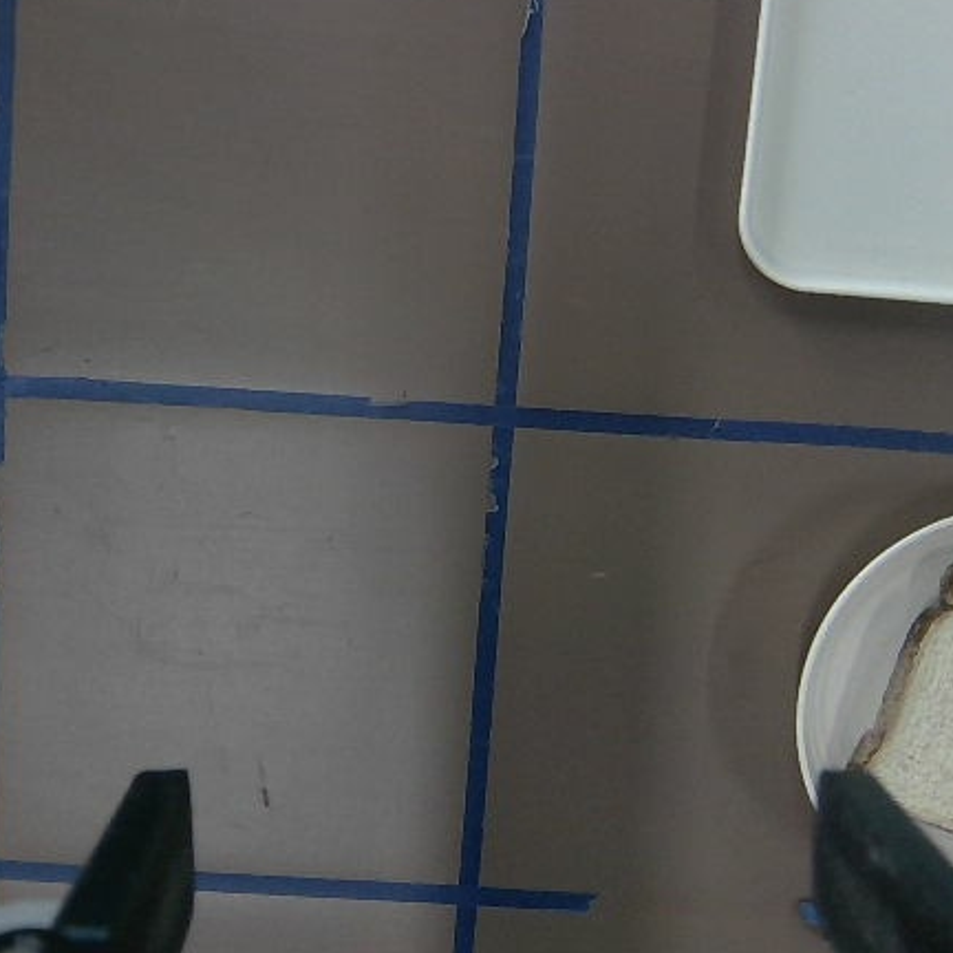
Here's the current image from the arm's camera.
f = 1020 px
| fingertips to the bread located at x=936, y=746 along approach axis | 309 millimeters |
| gripper lateral delta to the bread located at x=936, y=746 | 230 millimeters right |
